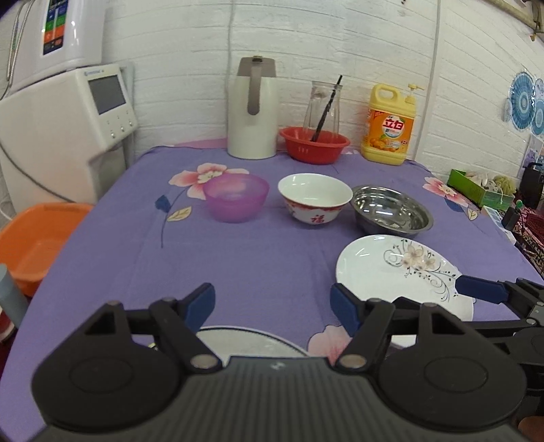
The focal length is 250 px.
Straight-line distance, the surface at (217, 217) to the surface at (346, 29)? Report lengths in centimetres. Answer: 65.7 centimetres
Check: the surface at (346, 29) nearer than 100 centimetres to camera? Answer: yes
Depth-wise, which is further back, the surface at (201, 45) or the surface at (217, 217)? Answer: the surface at (201, 45)
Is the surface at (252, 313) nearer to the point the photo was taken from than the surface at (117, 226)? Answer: yes
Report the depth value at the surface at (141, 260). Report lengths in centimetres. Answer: 28.2 centimetres
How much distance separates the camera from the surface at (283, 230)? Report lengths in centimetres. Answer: 36.7 centimetres
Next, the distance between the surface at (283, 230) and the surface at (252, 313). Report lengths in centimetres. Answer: 15.2 centimetres
